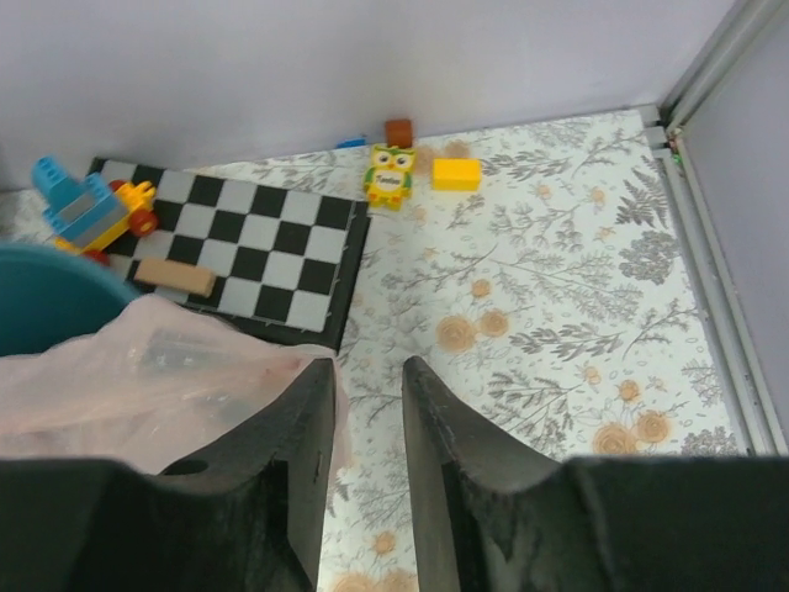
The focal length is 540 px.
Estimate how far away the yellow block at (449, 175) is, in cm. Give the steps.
Physical span ≈ 5.2 cm
Opposite edges: (432, 175), (481, 175)
Span in pixels = 481 - 432 = 49 px
Depth = focal length × physical span / span in pixels = 540 × 5.2 / 49 = 57.3 cm
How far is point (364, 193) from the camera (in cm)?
59.6
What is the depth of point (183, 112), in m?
0.542
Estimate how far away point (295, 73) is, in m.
0.507
